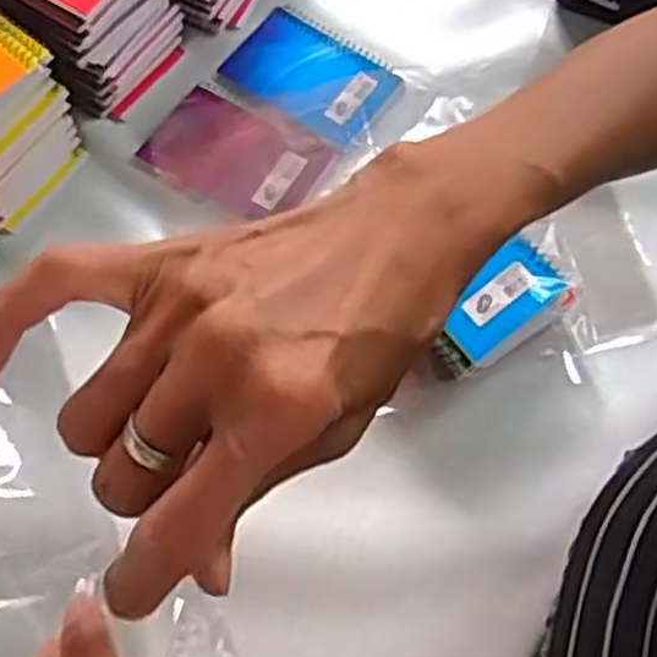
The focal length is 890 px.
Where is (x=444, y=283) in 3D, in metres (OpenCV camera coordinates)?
(0.034, -0.014, 0.256)

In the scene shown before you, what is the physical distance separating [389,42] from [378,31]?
14mm

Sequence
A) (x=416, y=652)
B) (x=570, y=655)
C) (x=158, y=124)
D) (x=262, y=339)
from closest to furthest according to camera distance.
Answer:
(x=262, y=339), (x=570, y=655), (x=416, y=652), (x=158, y=124)

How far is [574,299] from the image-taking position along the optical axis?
0.601 metres

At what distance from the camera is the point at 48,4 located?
24.33 inches

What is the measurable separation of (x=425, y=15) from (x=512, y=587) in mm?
439

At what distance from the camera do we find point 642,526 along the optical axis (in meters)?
0.453

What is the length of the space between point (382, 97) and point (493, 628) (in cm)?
39.0

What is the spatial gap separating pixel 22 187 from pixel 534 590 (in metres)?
0.449

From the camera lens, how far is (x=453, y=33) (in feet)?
2.304

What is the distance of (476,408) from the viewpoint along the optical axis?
60.2 centimetres

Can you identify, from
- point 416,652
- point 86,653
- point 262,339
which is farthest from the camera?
point 416,652

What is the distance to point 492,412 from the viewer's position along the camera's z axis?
60.1cm

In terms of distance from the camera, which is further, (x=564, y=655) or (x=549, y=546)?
(x=549, y=546)

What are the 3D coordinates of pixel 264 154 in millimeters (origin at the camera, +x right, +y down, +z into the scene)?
(-49, -135, 678)

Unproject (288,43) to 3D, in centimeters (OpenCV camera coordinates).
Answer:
(-3.4, -23.8, 71.7)

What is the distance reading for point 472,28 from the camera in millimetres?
706

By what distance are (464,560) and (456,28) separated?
411 millimetres

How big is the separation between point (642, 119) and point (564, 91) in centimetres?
3.6

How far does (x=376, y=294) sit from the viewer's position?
240mm

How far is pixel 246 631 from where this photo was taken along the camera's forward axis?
0.568m

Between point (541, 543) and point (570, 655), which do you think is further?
point (541, 543)

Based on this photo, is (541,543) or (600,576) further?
(541,543)
